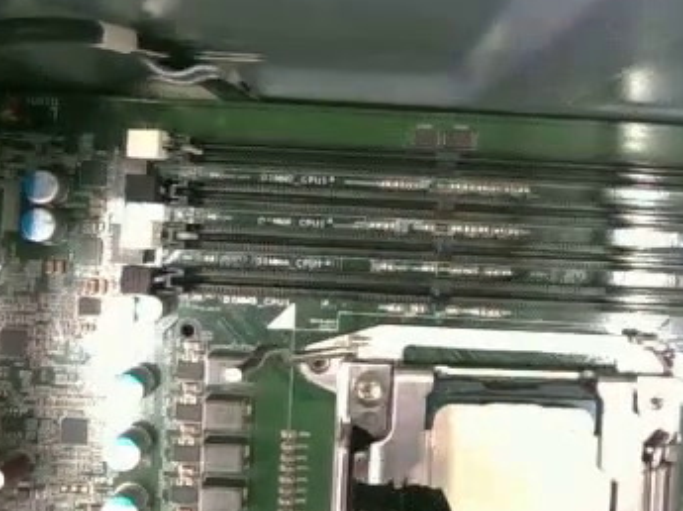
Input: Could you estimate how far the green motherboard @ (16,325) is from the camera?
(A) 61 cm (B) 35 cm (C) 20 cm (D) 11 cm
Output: C
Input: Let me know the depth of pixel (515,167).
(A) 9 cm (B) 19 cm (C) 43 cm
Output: B
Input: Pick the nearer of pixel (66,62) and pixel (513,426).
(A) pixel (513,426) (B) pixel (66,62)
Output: B
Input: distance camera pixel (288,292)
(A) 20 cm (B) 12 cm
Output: A
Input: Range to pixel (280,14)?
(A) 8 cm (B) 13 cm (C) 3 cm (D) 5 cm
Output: B
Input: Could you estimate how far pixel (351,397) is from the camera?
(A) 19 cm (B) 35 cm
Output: A
